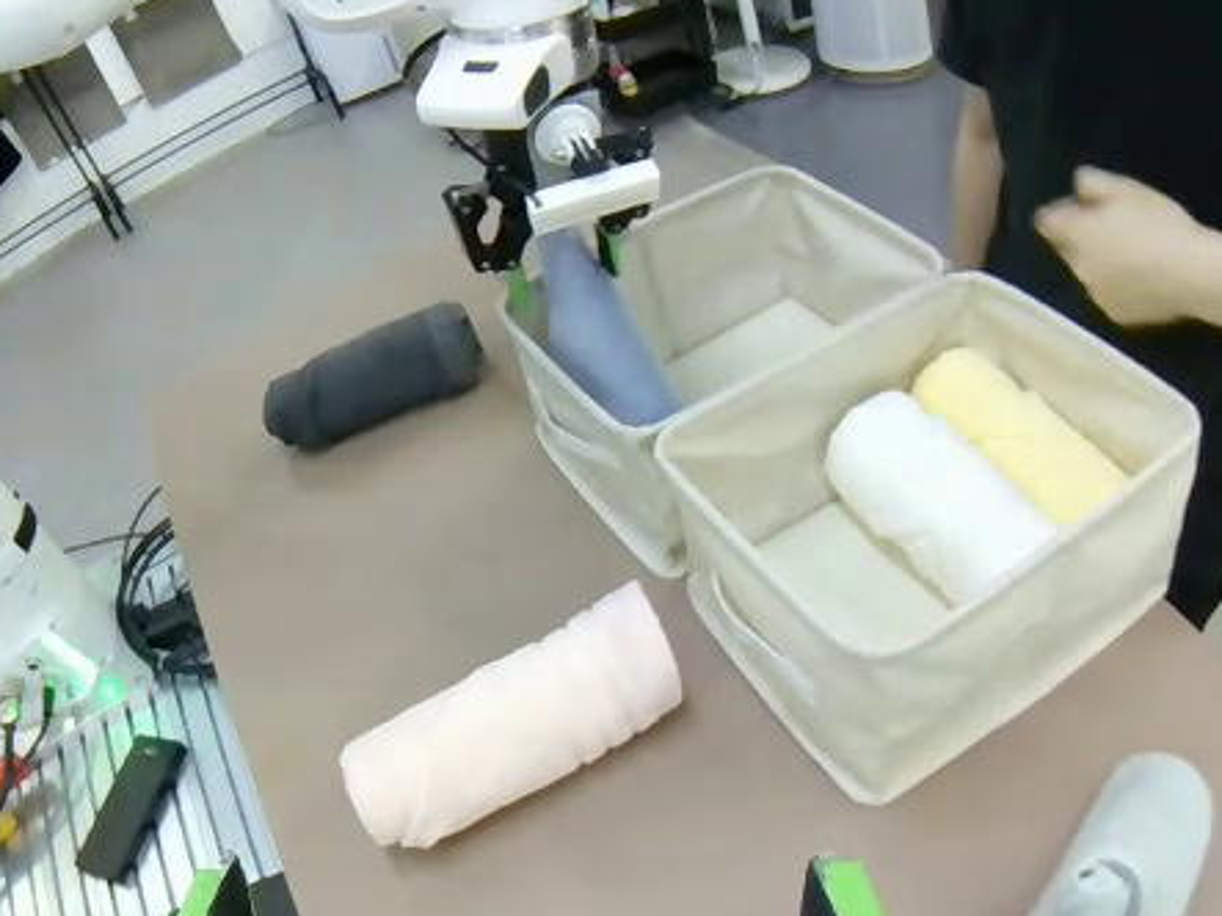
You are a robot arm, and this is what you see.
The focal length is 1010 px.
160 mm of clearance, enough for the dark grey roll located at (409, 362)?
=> Yes
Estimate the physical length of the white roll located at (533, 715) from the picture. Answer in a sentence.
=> It's 210 mm long.
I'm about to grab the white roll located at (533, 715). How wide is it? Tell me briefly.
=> About 82 mm across.
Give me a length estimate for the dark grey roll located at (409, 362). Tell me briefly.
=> Probably 205 mm.
